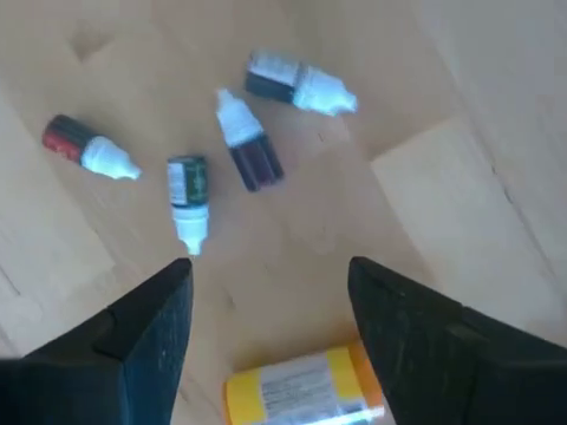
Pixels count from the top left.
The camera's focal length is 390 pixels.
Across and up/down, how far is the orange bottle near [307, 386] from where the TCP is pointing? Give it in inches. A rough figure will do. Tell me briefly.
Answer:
It needs 1 inch right and 3 inches down.
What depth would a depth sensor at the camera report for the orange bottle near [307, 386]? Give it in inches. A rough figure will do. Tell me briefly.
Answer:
Estimated at 7 inches.
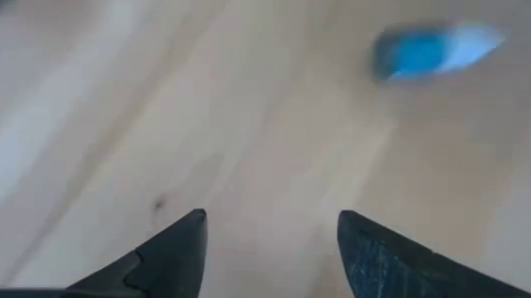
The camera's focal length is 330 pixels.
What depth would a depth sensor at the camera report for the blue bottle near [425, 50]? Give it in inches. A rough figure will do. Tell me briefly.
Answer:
Estimated at 5 inches.
